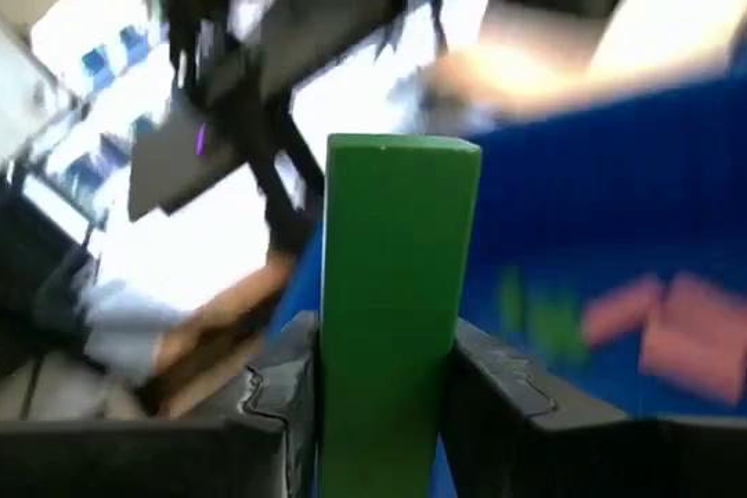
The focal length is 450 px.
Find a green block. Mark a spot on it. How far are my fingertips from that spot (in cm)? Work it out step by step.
Where the fingertips would meet: pixel (376, 327), depth ≈ 10.9 cm
Green block: pixel (403, 179), depth ≈ 7.5 cm
Forward = object depth − fingertip depth = 7.5 − 10.9 = -3.4 cm
Right of the fingertips ≈ 0.1 cm
Down from the fingertips ≈ -3.1 cm
Straight-line distance = √(forward² + right² + down²) = √((-3.4)² + 0.1² + (-3.1)²) = 4.6 cm
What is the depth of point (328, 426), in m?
0.090
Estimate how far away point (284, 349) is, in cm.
8.1
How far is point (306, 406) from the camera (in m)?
0.074
